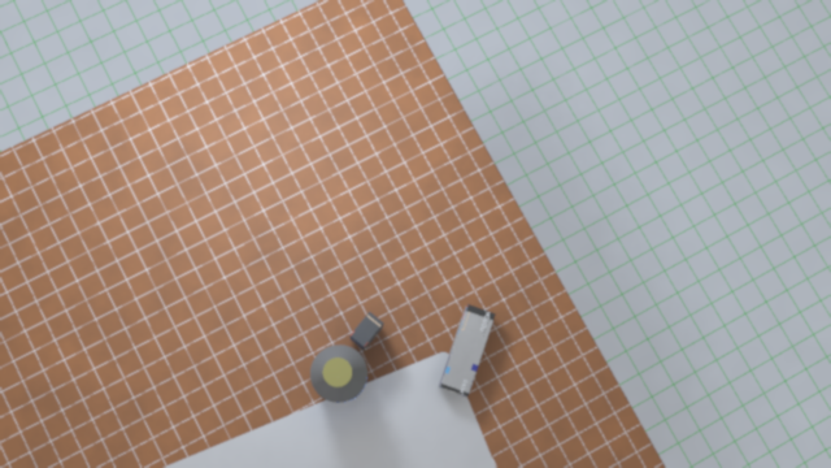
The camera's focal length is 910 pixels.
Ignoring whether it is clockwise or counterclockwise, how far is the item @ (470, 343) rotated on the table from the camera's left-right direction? About 71°
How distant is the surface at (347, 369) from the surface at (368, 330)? About 10.7 centimeters
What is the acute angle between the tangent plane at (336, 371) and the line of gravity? About 90°
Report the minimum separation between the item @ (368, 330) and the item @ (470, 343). About 8.7 centimeters
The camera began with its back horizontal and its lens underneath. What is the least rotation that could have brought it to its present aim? About 11°
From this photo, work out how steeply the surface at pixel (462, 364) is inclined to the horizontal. About 0°
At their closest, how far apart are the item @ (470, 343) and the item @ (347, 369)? About 8.6 centimeters
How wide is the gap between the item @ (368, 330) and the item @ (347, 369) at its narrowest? About 1.0 centimeters
